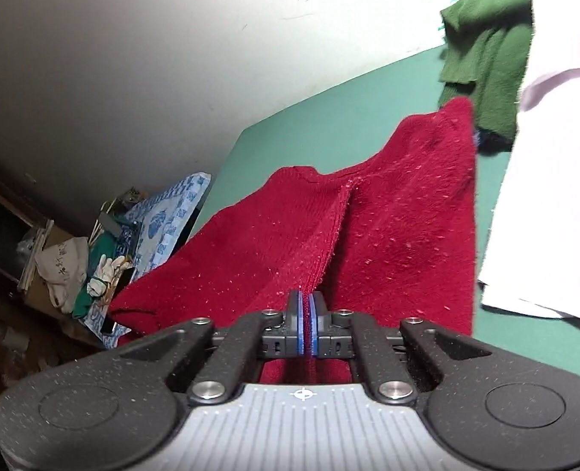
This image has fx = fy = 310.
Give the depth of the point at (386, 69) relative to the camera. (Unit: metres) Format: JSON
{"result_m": 0.390}
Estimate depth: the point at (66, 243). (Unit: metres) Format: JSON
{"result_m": 0.999}
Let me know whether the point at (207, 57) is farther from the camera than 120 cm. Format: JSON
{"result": false}
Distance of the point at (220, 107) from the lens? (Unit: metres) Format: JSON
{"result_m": 0.594}
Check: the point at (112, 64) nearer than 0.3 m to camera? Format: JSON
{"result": false}
